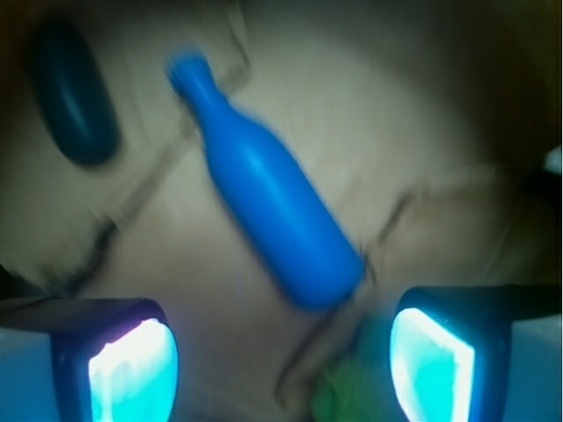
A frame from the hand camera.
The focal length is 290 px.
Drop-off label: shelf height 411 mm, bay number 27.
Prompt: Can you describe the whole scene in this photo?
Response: A bright blue, bottle-shaped object lies diagonally on a pale beige surface with dark lines or creases, and a dark teal oval object is at the upper left. Something green and blurry shows near the bottom, between two glowing gripper fingers. The corners are dim and the picture is rather blurry.

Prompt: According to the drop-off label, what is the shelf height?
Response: The shelf height on the label is 411 mm.

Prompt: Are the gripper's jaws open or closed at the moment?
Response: The gripper is open, with a wide gap between its two jaws.

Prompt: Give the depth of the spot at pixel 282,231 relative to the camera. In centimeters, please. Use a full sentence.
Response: From where the picture was taken, the spot at pixel 282,231 is about 10.8 centimeters away.

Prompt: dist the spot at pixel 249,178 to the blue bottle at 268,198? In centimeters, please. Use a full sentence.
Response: The actual distance between the spot at pixel 249,178 and the blue bottle at 268,198 is close to 1.0 centimeters.

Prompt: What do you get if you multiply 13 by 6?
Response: Multiplying 13 by 6 gives 78.

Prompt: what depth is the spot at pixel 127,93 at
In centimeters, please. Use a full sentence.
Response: The spot at pixel 127,93 appears at a camera distance of 12.6 centimeters.

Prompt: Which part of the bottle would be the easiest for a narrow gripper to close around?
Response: Its slim neck would be the easiest part to grip, with the jaws closing from either side.

